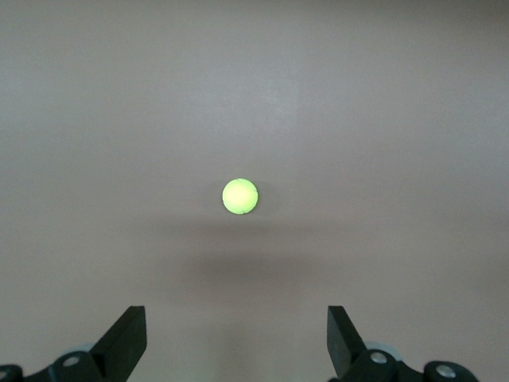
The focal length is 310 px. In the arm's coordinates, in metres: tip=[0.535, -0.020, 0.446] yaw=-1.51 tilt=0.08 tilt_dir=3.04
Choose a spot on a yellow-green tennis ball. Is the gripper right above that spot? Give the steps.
Yellow-green tennis ball: at (239, 192)
Spot straight below the gripper: (254, 190)
Offset right in the image ≈ -0.026 m
Offset up in the image ≈ -0.002 m
Image right, in the arm's axes = (cos(yaw), sin(yaw)) = (cos(-1.51), sin(-1.51)) = (0.061, -0.998)
Image up, in the arm's axes = (-sin(yaw), cos(yaw)) = (0.998, 0.061)
Move = offset right × image right + offset up × image up = -0.026 × (0.061, -0.998) + (-0.002) × (0.998, 0.061) = (-0.004, 0.026) m
New position = tip + move = (0.535, -0.020) + (-0.004, 0.026) = (0.531, 0.006) m
Distance to move = √((-0.004)² + 0.026²) = 0.026 m
Lined up (within 0.02 m)? 0.026 ≥ 0.02, so no
